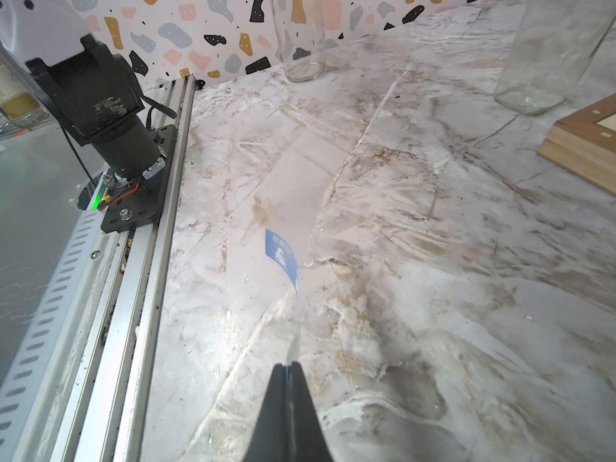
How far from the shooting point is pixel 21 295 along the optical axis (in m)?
0.247

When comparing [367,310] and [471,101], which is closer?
[367,310]

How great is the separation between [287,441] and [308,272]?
15.8 centimetres

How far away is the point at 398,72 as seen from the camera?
0.403 metres

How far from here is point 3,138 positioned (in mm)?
521

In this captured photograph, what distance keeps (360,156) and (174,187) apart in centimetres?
23.3

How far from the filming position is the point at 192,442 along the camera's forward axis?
16.0cm

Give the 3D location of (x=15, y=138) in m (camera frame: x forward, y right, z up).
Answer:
(0.507, -0.635, 0.187)

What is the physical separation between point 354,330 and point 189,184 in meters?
0.257

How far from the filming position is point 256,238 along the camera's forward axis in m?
0.252

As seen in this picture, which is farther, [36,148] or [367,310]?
[36,148]

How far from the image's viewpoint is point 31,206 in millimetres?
344

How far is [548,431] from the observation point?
147 mm

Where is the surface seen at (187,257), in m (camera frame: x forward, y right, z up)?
(0.251, -0.122, -0.025)

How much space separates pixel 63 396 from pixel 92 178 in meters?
0.294

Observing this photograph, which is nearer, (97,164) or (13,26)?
(13,26)

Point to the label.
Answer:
(280, 252)

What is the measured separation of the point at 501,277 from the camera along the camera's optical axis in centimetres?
19.8
